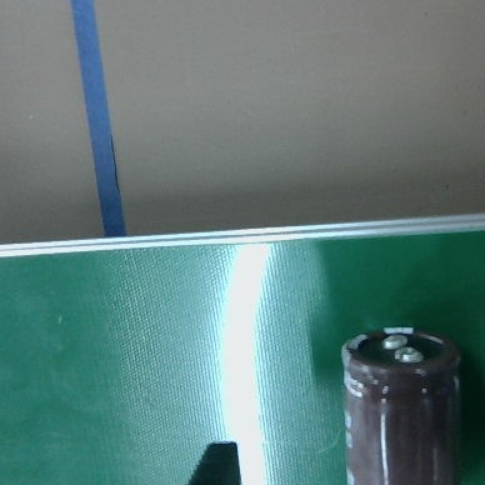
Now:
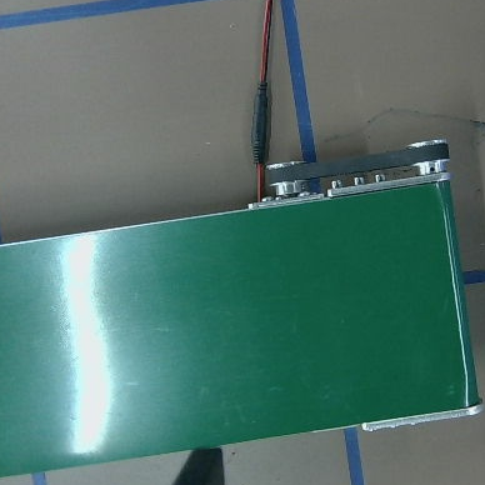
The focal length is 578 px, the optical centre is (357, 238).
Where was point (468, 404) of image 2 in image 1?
out of view
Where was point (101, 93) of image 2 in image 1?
out of view
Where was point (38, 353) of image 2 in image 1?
[177, 453]
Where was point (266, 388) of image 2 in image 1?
out of view
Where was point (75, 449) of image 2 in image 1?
out of view
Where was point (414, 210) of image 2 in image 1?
out of view
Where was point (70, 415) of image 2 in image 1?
out of view
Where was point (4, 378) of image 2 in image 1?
out of view
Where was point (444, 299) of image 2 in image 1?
out of view
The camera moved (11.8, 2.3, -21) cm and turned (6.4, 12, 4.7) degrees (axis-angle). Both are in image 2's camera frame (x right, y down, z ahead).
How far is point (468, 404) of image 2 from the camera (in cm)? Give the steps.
Match in image 1: out of view, so can't triangulate
Depth ~ 38.6 cm
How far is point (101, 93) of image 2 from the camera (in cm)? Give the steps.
Match in image 1: out of view, so can't triangulate
Depth ~ 42.8 cm
